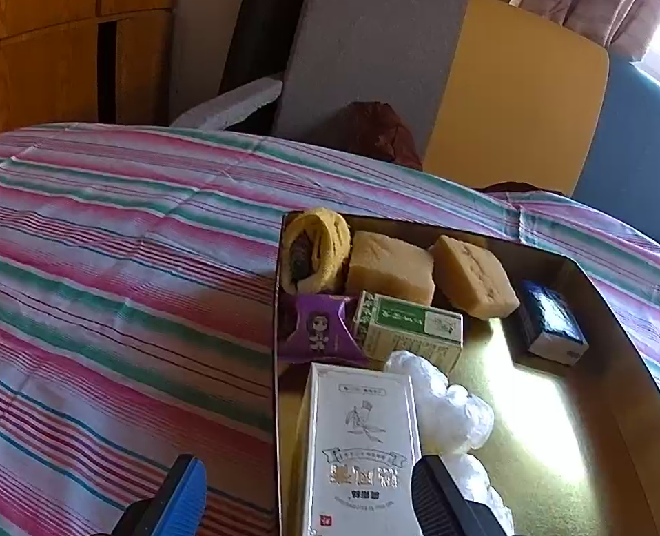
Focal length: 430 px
Estimate the camera's range to the white box located at (359, 460).
Answer:
16.3 cm.
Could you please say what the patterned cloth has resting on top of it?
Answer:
A gold-coloured tray holding several small items is resting on the cloth.
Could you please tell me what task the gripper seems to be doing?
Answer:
Sorting or picking up items in a tray
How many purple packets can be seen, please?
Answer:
There is one purple packet.
How far does the camera sit from the green box located at (410, 330)?
Answer:
26.2 cm.
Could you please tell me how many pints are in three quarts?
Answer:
Six pints
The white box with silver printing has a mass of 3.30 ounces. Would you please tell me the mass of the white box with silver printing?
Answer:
The white box with silver printing has a mass of 3.30 ounces.
